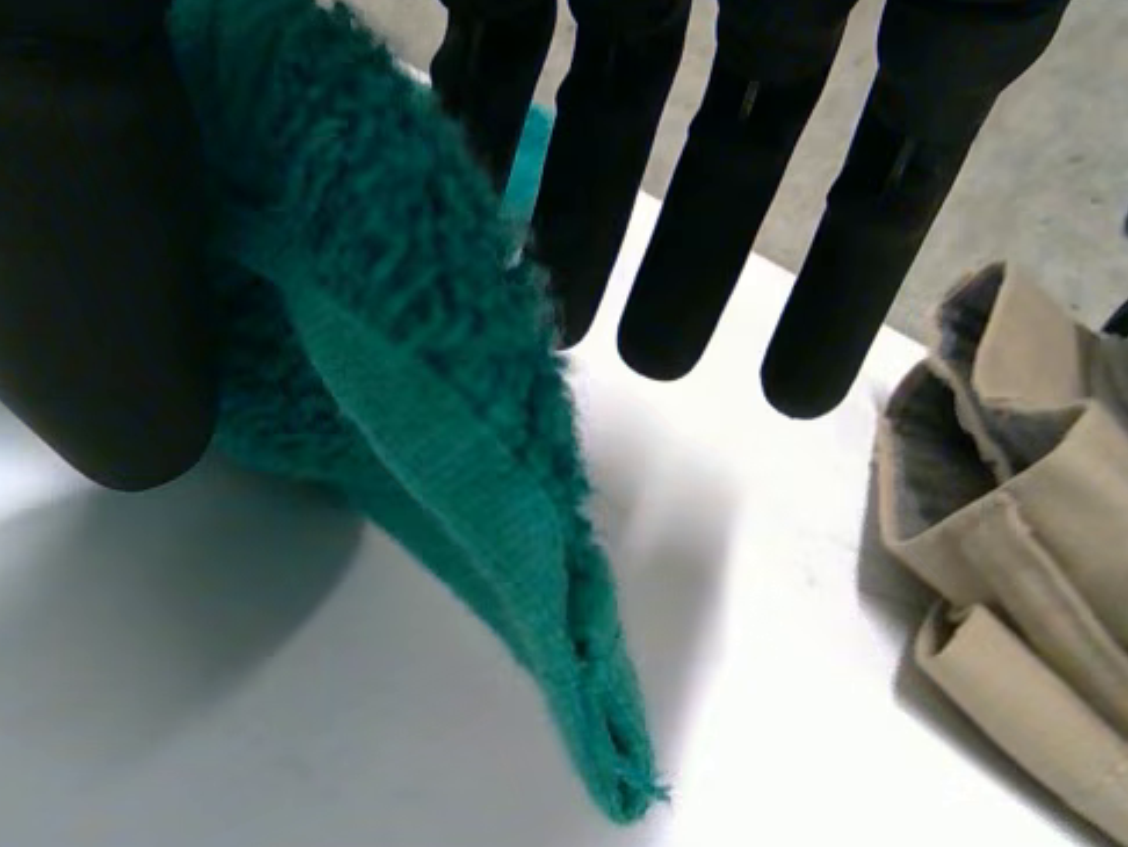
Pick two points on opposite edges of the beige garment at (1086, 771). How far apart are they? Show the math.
Actual span ≈ 1.4 cm
Opposite edges: (1064, 799), (1117, 734)
Apparent span = √((1117 - 1064)² + (799 - 734)²) = 84 px
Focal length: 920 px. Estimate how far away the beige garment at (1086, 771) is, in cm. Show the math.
Distance = focal length · actual span / apparent span = 920 · 1.4 / 84 = 15.3 cm
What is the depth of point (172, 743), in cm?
9.8
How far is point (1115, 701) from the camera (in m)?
0.15
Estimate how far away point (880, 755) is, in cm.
15.3
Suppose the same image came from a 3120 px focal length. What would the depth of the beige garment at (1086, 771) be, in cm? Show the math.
Distance = focal length · actual span / apparent span = 3120 · 1.4 / 84 = 52.0 cm
